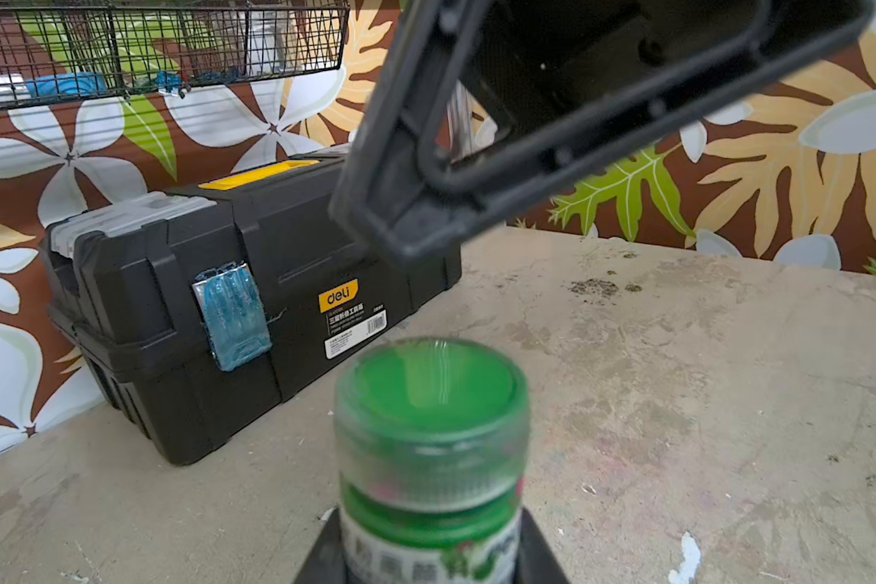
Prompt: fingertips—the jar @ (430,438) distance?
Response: Roughly 4.2 cm

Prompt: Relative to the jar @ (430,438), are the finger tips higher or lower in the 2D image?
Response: Lower

